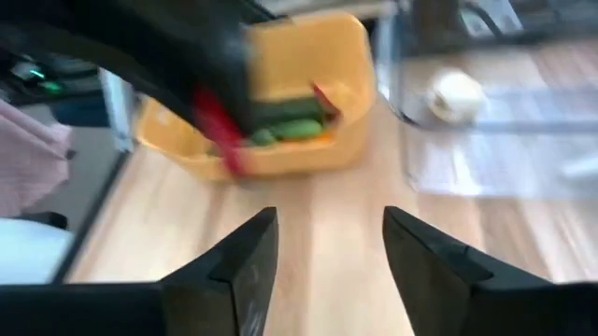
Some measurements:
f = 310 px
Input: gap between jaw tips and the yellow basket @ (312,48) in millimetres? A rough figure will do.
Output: 258
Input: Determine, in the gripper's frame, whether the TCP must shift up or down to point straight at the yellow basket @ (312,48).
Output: up
